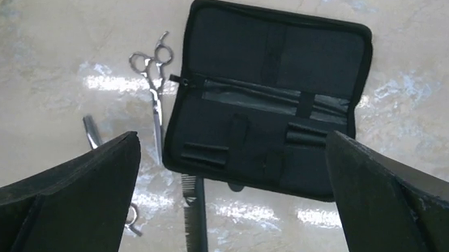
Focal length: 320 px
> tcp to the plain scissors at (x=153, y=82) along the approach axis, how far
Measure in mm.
198 millimetres
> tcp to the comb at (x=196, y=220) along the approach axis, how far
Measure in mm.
57 millimetres
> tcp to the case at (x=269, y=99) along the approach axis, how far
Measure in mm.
167 millimetres
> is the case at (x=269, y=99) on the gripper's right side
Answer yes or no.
yes
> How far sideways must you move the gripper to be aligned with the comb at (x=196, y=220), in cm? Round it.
5 centimetres left
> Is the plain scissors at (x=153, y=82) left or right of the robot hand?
left
